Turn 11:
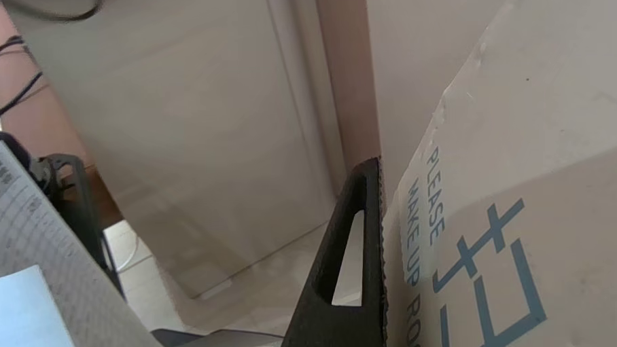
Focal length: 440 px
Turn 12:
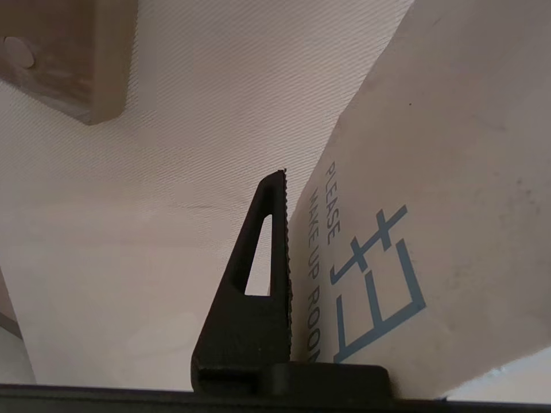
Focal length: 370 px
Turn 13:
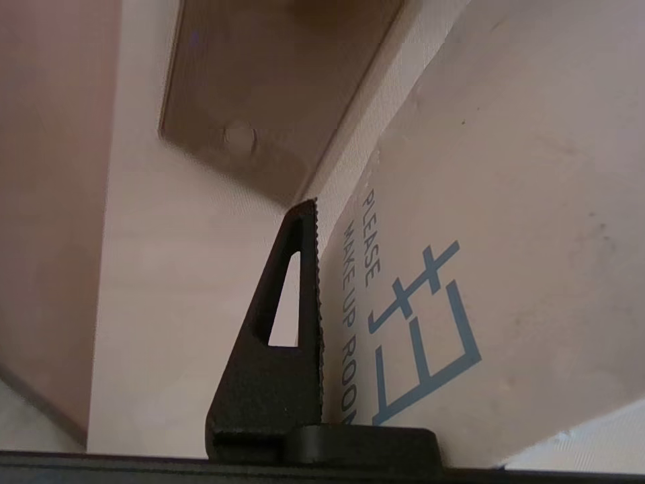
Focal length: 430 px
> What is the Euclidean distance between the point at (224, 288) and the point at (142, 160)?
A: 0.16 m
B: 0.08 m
B
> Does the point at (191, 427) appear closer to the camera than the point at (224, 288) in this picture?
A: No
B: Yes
A
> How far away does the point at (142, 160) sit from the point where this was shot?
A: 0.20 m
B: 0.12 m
A
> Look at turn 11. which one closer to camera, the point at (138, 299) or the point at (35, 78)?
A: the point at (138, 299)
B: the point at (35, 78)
B
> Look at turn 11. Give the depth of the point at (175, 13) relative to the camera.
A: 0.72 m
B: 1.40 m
A
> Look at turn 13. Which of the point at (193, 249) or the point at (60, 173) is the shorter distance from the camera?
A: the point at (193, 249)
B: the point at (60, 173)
A
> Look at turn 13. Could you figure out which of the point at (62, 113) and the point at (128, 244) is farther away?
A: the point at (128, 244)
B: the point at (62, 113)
B
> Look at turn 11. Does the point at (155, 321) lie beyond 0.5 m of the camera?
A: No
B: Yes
B
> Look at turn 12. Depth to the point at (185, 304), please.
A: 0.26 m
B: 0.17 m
A
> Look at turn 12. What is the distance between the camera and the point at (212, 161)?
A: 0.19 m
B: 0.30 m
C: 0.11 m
A
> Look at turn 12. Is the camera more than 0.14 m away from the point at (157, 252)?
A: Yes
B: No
A
